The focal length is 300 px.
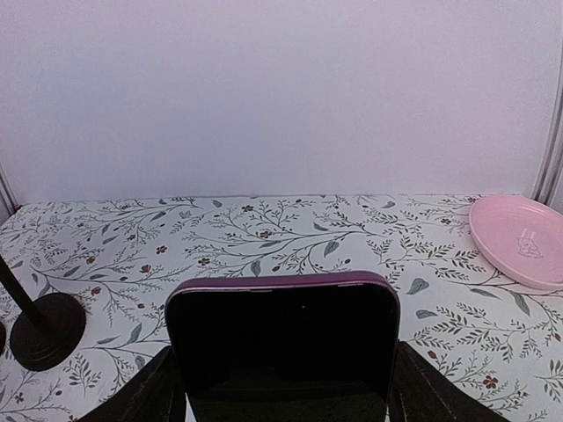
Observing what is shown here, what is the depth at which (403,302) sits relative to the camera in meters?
0.281

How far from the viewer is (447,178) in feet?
1.433

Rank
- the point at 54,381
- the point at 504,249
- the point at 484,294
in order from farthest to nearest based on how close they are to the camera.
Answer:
the point at 504,249 → the point at 484,294 → the point at 54,381

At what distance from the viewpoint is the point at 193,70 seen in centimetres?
39.4

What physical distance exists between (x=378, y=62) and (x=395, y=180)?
0.185 metres

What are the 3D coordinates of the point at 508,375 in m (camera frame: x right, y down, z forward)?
(0.202, 0.149, 0.187)

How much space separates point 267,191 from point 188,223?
0.137 m

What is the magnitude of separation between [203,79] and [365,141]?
0.255 metres

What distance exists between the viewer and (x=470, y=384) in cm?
19.2

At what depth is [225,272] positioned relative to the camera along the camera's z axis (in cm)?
34.2

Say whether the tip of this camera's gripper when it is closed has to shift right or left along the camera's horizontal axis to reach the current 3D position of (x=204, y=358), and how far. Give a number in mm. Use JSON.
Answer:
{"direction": "left", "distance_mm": 25}

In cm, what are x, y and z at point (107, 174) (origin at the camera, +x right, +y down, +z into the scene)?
(-33.2, -6.6, 50.2)

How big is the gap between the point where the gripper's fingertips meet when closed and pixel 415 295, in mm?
242

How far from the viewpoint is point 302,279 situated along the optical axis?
8.2 cm

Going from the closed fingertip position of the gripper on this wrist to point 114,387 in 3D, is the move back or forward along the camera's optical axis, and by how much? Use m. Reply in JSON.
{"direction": "forward", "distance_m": 0.122}

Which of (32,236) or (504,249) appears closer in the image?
(504,249)

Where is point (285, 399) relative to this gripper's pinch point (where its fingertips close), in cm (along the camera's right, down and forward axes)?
(0.0, 0.8, -1.2)

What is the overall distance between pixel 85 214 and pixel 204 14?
1.350ft

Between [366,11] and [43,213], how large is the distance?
0.715 meters

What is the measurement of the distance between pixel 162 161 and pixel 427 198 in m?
0.442

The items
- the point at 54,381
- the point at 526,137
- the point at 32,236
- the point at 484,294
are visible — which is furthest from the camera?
the point at 32,236

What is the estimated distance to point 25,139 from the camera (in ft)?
1.559

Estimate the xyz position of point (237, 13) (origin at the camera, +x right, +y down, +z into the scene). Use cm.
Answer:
(-6.2, -26.6, 34.5)

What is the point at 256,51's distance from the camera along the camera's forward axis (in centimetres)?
37.2

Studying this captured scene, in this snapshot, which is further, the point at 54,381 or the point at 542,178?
the point at 542,178

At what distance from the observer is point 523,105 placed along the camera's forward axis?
349mm

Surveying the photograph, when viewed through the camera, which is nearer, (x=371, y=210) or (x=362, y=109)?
(x=362, y=109)
